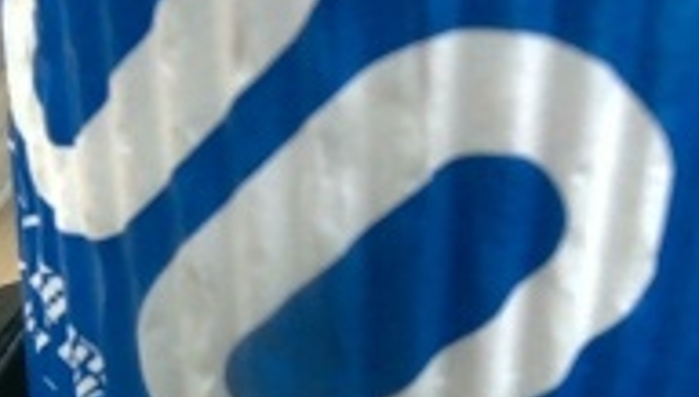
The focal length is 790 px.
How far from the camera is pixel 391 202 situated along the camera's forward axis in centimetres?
4.6

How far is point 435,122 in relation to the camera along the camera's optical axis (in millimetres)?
44

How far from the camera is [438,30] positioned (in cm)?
4.3

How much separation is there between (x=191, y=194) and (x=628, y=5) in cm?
2.6

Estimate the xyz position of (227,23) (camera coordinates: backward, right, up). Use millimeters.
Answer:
(-43, -7, 9)

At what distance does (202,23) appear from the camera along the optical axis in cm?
4.4

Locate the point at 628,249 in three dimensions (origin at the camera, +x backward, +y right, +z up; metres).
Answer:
(-0.048, 0.016, -0.003)

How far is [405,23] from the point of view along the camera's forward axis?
1.67 inches

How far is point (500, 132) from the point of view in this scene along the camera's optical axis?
45 millimetres

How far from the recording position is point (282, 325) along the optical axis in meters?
0.048

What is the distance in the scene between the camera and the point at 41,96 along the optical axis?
5.0 centimetres

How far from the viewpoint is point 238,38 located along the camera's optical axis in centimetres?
4.4

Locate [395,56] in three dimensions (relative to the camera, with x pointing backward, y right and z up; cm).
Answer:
(-4.3, 0.2, 0.7)

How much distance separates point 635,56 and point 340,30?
0.016m
